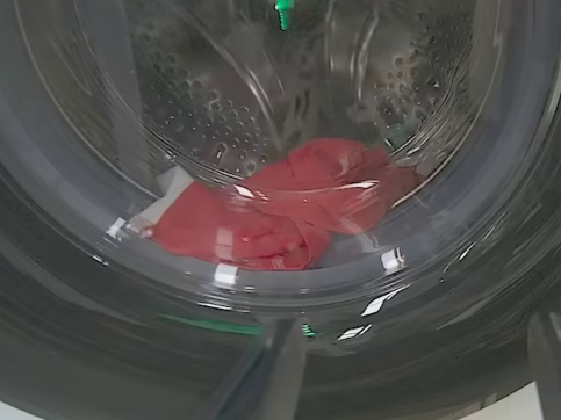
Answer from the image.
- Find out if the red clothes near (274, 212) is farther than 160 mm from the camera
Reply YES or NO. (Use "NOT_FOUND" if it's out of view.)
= YES
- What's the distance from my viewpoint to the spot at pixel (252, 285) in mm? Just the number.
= 357
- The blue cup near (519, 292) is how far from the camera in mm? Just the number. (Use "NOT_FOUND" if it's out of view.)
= NOT_FOUND
